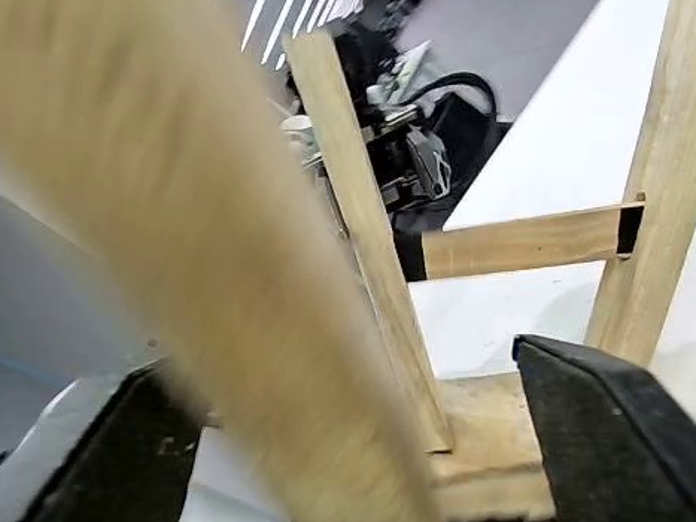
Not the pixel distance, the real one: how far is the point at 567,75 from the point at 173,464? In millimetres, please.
679
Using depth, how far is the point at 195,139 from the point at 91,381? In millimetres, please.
43
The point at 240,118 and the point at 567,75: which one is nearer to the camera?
point at 240,118
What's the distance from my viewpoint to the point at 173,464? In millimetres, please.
76
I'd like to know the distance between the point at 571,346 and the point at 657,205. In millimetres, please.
122
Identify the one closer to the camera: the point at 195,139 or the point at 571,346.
point at 195,139
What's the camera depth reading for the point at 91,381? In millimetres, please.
74
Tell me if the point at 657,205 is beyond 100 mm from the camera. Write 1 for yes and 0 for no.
1
